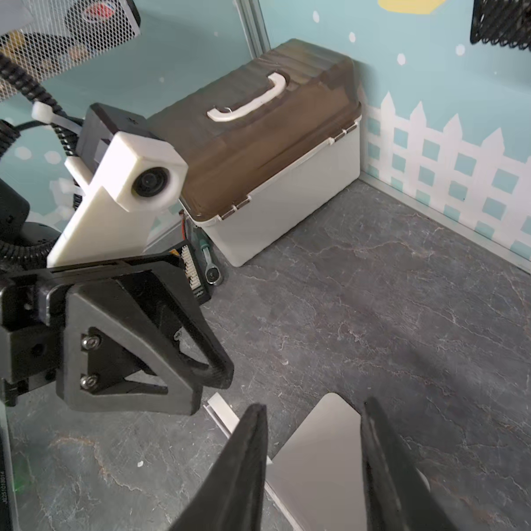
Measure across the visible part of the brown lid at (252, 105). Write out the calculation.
Physical size ~ 17.4 cm
Opposite edges: (233, 71), (286, 166)
Size in the image = sqrt((286 - 233)**2 + (166 - 71)**2) = 109 px
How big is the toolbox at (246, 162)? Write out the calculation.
Physical size ~ 31.8 cm
Opposite edges: (181, 199), (358, 100)
Size in the image = sqrt((358 - 181)**2 + (199 - 100)**2) = 203 px
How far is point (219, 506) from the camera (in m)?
0.06
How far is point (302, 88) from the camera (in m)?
0.43
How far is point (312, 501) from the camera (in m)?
0.34
